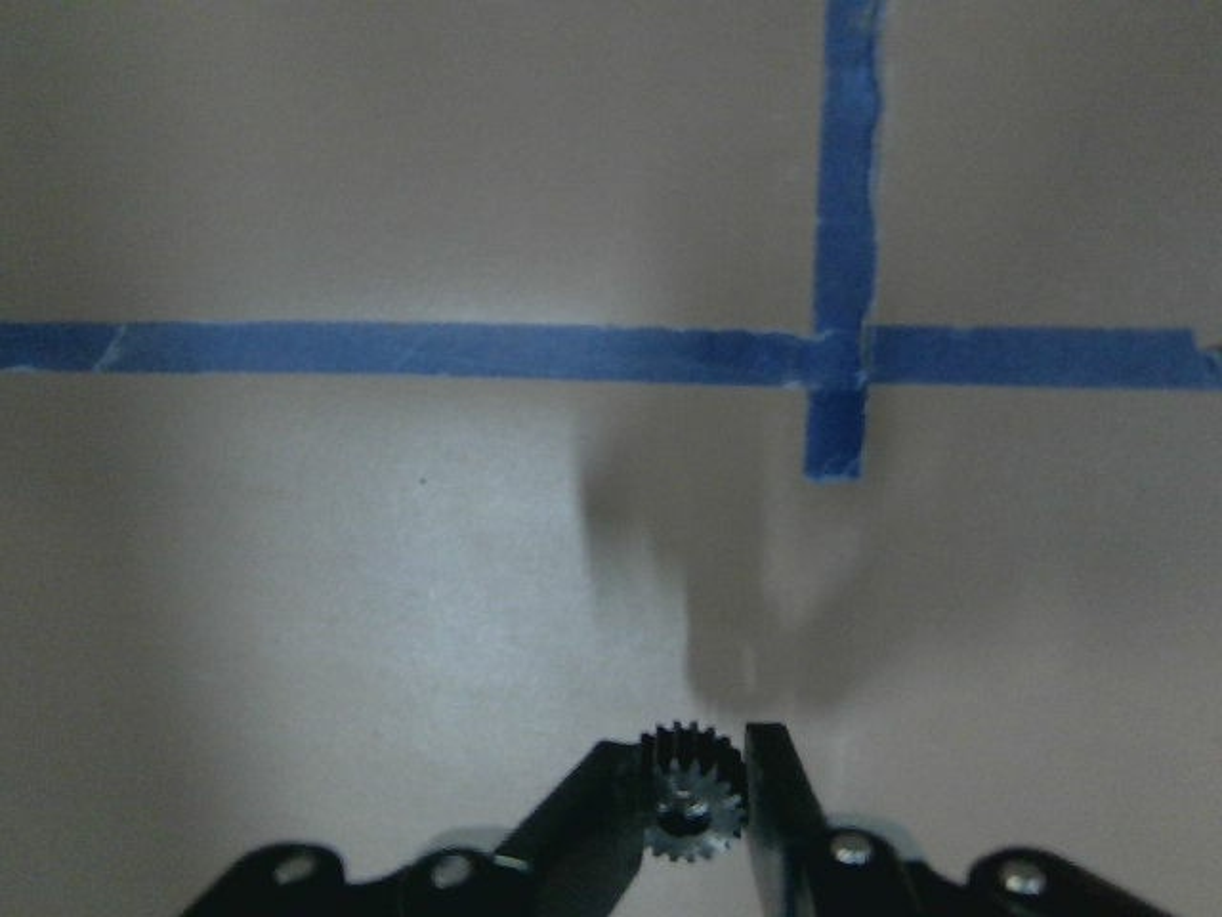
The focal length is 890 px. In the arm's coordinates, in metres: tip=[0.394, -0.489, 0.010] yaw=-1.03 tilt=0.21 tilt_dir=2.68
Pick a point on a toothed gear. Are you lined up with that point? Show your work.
Toothed gear: at (694, 765)
Going straight down, the gripper lands at: (690, 727)
Offset right in the picture ≈ 0.005 m
Offset up in the picture ≈ 0.014 m (as if seen from straight overhead; perspective puts the point's pixel below the landing spot)
Picture right, in the arm's axes = (cos(yaw), sin(yaw)) = (cos(-1.03), sin(-1.03)) = (0.515, -0.857)
Picture up, in the arm's axes = (-sin(yaw), cos(yaw)) = (0.857, 0.515)
Move = offset right × picture right + offset up × picture up = 0.005 × (0.515, -0.857) + 0.014 × (0.857, 0.515) = (0.015, 0.003) m
Goal = tip + move = (0.394, -0.489) + (0.015, 0.003) = (0.409, -0.486) m
Length of the move = √(0.015² + 0.003²) = 0.015 m
Lined up (within 0.02 m)? 0.015 < 0.02, so yes
